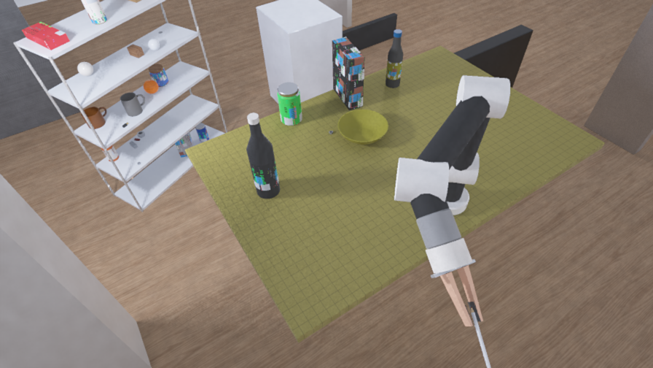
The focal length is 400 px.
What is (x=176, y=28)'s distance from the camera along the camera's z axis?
230.0 centimetres

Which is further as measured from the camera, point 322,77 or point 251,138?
point 322,77

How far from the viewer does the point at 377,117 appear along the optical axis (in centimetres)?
147.9

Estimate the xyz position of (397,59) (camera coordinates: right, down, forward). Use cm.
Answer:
(27.6, -48.3, 156.1)

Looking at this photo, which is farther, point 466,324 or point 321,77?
point 321,77

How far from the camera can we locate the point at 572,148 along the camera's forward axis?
4.551ft

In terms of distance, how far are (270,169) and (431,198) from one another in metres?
0.555

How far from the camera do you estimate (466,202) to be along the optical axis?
1201 millimetres

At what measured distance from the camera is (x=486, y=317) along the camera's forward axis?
1.891m

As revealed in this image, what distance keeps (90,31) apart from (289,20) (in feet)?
3.693

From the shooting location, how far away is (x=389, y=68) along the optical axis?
1.600m

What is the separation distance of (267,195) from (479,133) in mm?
648

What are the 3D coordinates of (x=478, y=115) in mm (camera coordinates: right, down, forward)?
(328, -147, 868)

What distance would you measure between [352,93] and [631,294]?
168.7 centimetres

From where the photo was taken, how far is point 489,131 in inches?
57.45

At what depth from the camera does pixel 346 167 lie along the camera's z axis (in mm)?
1362

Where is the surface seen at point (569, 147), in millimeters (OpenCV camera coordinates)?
(842, -128, 1392)

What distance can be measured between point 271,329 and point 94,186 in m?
1.528

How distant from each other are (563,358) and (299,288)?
54.80 inches

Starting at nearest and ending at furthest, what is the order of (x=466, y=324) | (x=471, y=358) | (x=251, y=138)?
(x=466, y=324) → (x=251, y=138) → (x=471, y=358)

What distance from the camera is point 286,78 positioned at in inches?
105.60

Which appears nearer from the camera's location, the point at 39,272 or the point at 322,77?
the point at 39,272

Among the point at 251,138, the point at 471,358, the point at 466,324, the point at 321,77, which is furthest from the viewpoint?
the point at 321,77
